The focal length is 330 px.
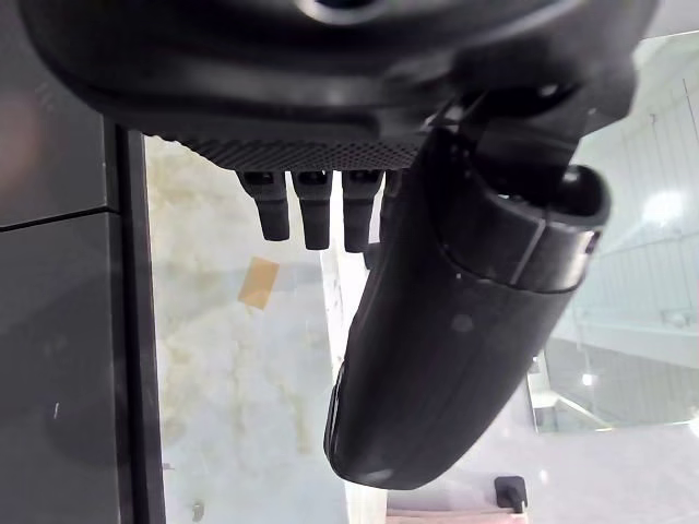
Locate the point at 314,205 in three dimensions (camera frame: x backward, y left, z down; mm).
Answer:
(-151, 23, -31)

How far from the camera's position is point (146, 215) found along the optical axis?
0.931ft

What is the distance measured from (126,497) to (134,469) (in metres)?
0.02

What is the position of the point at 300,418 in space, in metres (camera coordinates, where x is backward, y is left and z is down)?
(-0.243, 0.047, 0.105)

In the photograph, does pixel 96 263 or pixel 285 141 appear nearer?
pixel 285 141

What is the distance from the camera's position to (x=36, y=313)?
293 mm

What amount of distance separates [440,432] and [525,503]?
759 mm

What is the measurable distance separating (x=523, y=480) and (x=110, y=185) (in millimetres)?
819

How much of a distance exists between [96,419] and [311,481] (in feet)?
0.61

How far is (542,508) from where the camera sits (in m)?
0.66

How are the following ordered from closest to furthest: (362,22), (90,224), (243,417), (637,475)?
1. (362,22)
2. (243,417)
3. (90,224)
4. (637,475)

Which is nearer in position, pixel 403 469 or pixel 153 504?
pixel 403 469

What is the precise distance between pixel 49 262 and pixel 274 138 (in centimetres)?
35.4

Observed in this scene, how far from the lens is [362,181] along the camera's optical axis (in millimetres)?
127

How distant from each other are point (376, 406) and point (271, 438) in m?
0.21

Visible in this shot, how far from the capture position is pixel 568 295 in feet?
0.17

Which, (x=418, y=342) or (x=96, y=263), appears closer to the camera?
(x=418, y=342)

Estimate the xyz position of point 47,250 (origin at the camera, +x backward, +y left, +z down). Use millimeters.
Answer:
(-298, 284, -21)

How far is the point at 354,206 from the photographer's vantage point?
0.14 meters

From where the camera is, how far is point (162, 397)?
263 mm

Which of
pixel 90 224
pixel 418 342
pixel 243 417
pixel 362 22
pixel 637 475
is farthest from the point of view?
pixel 637 475

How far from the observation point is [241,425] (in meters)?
0.25

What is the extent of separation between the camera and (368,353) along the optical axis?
2.65 inches
